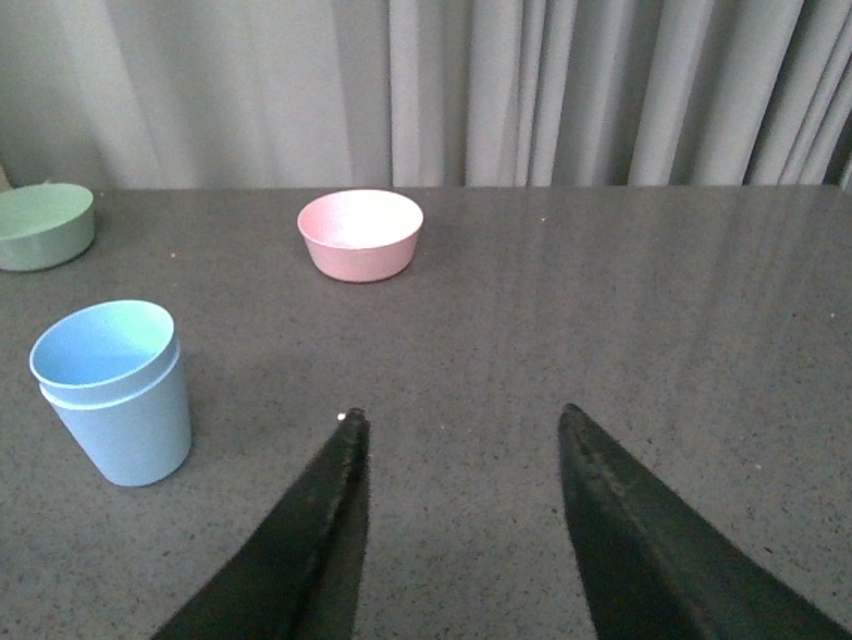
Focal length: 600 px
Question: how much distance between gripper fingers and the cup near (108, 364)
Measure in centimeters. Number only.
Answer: 34.7

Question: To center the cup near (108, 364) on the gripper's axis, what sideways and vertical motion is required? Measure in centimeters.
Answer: left by 20.5 and down by 16.3

